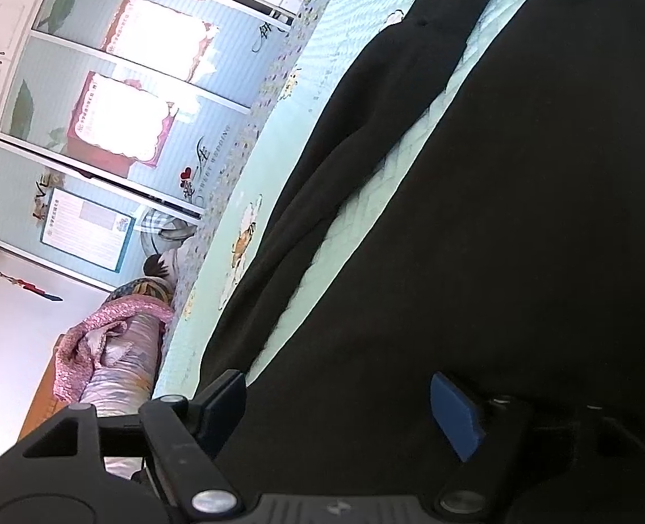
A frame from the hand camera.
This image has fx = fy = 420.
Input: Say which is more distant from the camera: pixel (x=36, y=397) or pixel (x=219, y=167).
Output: Pixel (x=219, y=167), I'd say.
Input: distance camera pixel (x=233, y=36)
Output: I'd estimate 216 cm.
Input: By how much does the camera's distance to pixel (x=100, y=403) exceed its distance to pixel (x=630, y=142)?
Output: Approximately 101 cm.
